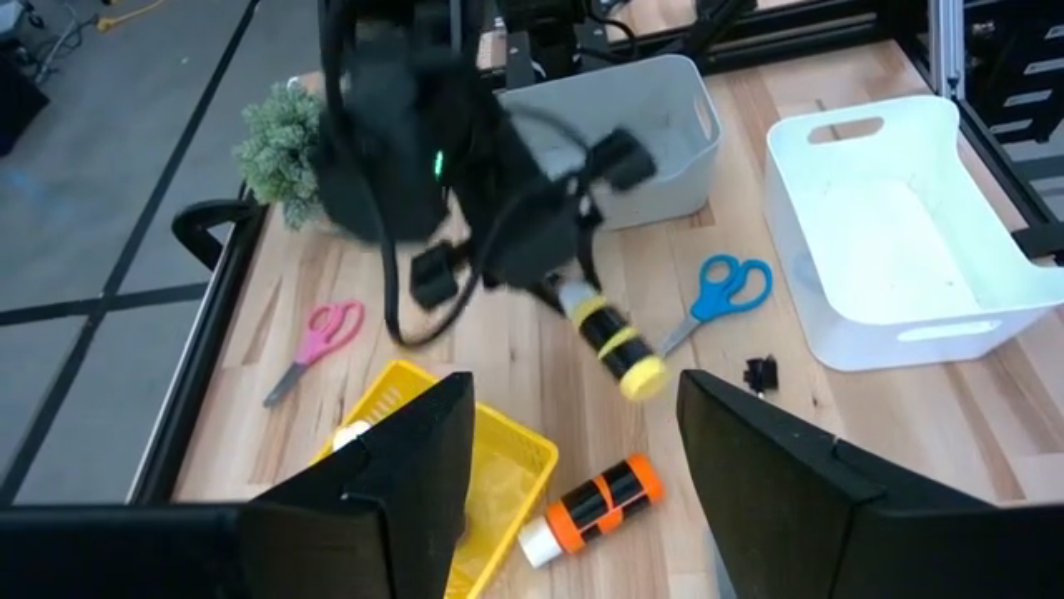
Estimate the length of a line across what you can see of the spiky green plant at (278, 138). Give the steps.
Actual span ≈ 11.3 cm
Opposite edges: (277, 201), (279, 83)
Span in the image = √((279 − 277)² + (201 − 83)²) = 118 px
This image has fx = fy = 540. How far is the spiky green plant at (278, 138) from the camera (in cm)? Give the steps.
Depth = focal length × actual span ÷ span in the image = 540 × 11.3 ÷ 118 = 51.7 cm
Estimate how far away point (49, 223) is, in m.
2.353
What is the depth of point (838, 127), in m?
0.472
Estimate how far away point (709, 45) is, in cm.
56.9
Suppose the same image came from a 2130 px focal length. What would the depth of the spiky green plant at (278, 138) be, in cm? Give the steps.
Depth = focal length × actual span ÷ span in the image = 2130 × 11.3 ÷ 118 = 204.0 cm
